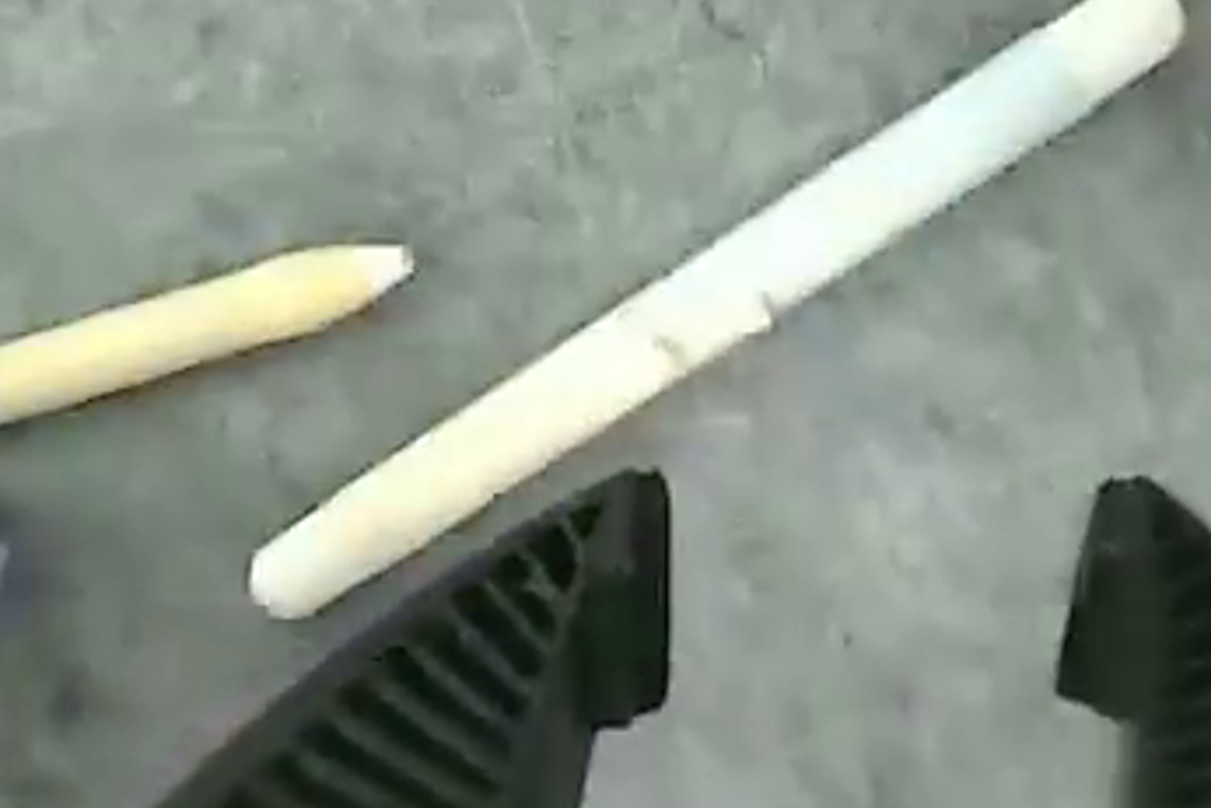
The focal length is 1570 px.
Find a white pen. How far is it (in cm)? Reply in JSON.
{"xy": [722, 295], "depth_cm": 19.9}
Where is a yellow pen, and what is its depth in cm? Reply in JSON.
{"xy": [43, 369], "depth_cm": 22.8}
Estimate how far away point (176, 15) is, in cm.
23.5
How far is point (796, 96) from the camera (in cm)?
21.0
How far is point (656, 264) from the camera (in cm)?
21.4
